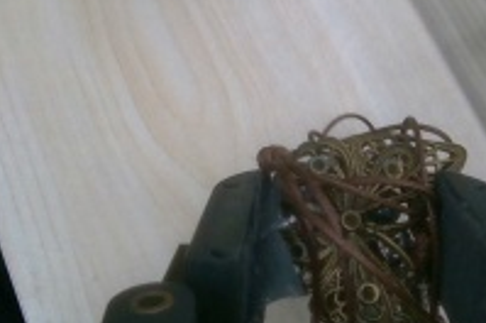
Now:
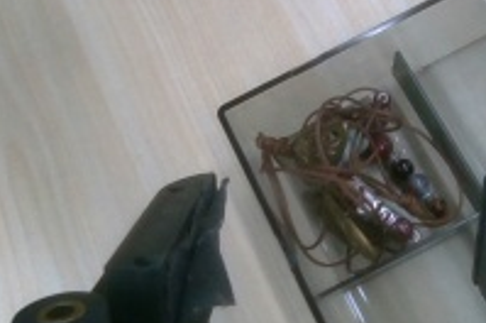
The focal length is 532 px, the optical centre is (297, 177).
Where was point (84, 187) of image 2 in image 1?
out of view
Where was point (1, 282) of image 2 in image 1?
[75, 5]
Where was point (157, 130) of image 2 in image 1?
out of view
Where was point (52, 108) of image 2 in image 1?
out of view
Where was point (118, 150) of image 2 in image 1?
out of view
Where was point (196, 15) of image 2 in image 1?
out of view
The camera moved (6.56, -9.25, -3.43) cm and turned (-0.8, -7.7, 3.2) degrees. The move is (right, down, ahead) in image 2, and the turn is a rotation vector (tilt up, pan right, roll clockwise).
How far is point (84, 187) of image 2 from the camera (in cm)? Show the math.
In image 1: out of view, so can't triangulate
Depth by eye ≈ 20.8 cm
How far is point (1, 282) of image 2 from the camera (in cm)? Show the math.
In image 1: (75, 5)
Lens distortion: small
With the camera's turn undone = (75, 5) rotated by (0.8, 7.7, -3.2) degrees = (145, 15)
Disparity in y = 15 - 282 = -267 px
Pixels from centre = 15 - 177 = -162 px
Depth = (focal length × move down - pixels from centre × move ahead) / disparity = (532 × (-9.25) - (-162) × (-3.43)) / (-267) = (-4921 - 555.66) / (-267) = -5476.66 / (-267) = 20.5 cm
